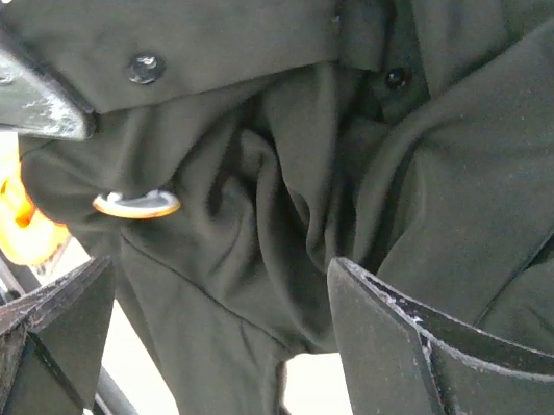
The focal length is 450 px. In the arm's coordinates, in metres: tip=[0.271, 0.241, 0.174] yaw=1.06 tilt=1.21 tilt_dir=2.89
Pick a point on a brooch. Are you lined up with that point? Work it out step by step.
Brooch: pixel (136, 204)
Where the gripper would land if it went straight down: (335, 289)
Offset right in the image ≈ -0.069 m
Offset up in the image ≈ 0.038 m
Image right, in the arm's axes = (cos(yaw), sin(yaw)) = (cos(1.06), sin(1.06)) = (0.489, 0.872)
Image up, in the arm's axes = (-sin(yaw), cos(yaw)) = (-0.872, 0.489)
Move = offset right × image right + offset up × image up = -0.069 × (0.489, 0.872) + 0.038 × (-0.872, 0.489) = (-0.067, -0.042) m
Target = tip + move = (0.271, 0.241) + (-0.067, -0.042) = (0.204, 0.199) m
Distance to move = √((-0.067)² + (-0.042)²) = 0.079 m
Lined up (within 0.02 m)? 0.079 ≥ 0.02, so no
